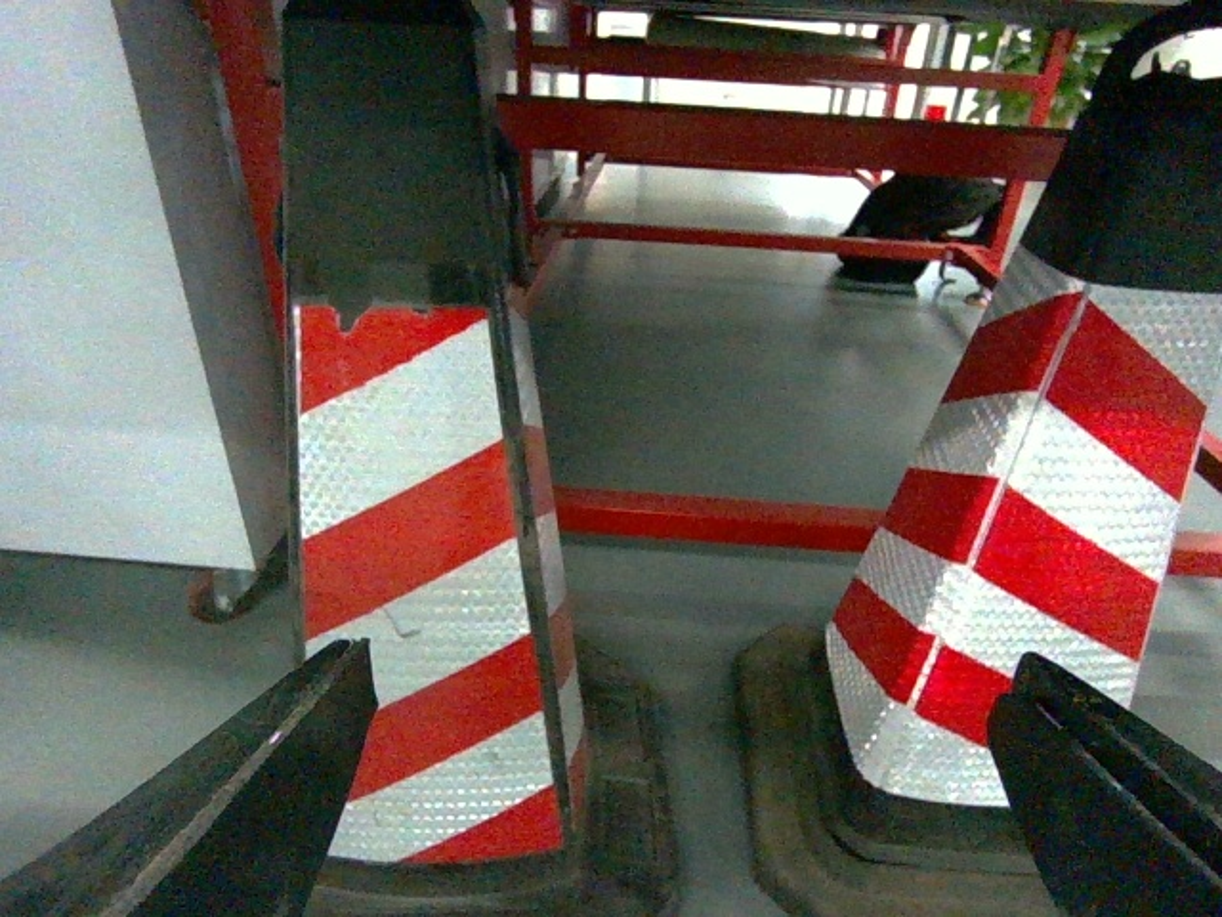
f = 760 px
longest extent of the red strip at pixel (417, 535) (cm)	14
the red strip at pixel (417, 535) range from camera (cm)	43
